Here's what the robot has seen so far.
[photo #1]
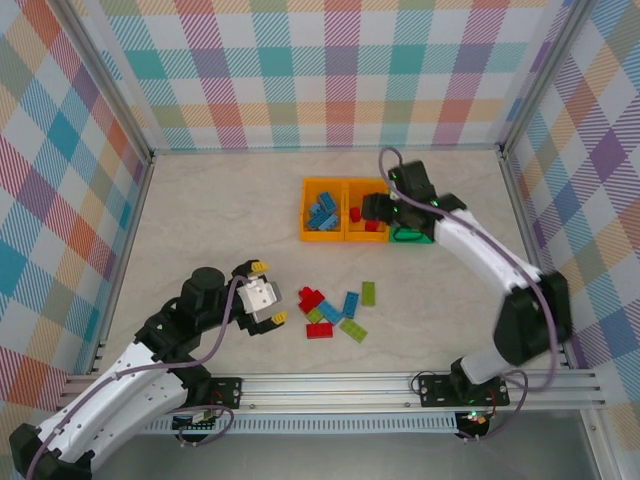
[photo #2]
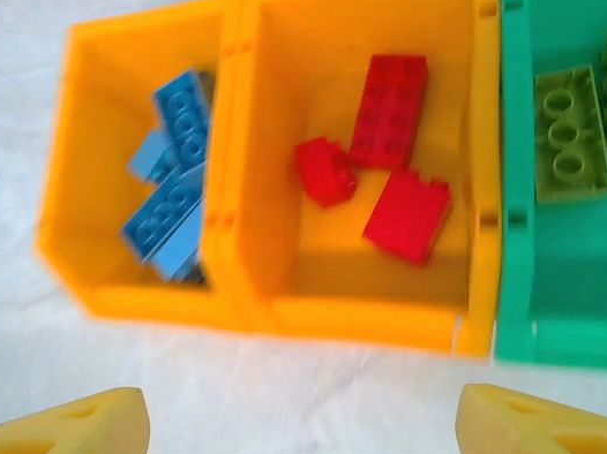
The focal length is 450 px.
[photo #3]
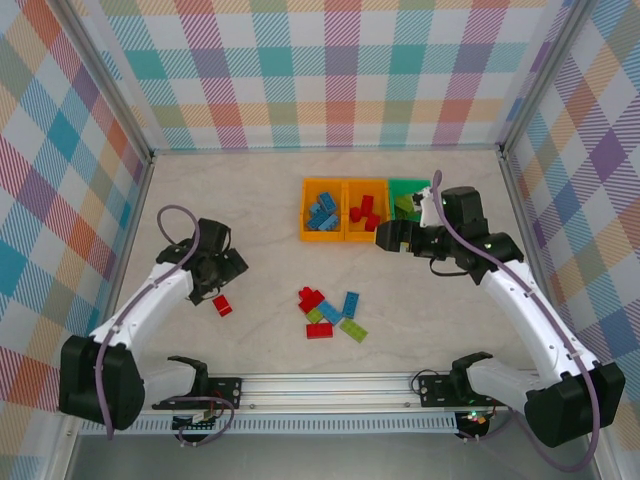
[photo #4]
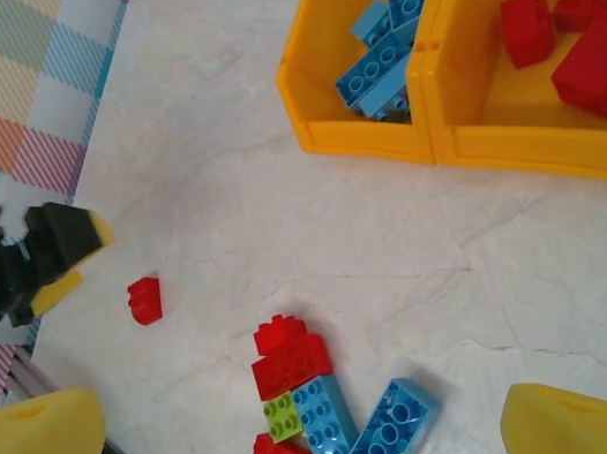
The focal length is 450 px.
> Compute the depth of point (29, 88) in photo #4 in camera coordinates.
Measured from the camera, point (29, 88) in photo #4 is 69.5 cm away.
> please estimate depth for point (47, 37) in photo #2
By my estimate, point (47, 37) in photo #2 is 40.2 cm from the camera.
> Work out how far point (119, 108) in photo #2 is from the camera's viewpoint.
Relative to the camera, point (119, 108) in photo #2 sits at a depth of 30.1 cm.
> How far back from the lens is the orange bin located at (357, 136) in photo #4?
From the lens, the orange bin located at (357, 136) in photo #4 is about 33.6 cm away.
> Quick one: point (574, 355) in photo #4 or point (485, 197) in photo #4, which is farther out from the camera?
Comparing point (485, 197) in photo #4 with point (574, 355) in photo #4, the object at greater depth is point (485, 197) in photo #4.
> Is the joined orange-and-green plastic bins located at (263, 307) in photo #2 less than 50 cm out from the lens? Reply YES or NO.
YES
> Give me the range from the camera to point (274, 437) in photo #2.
Seen from the camera, point (274, 437) in photo #2 lies at a depth of 26.6 cm.
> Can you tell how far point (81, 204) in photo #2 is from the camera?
Looking through the camera, point (81, 204) in photo #2 is about 27.4 cm away.
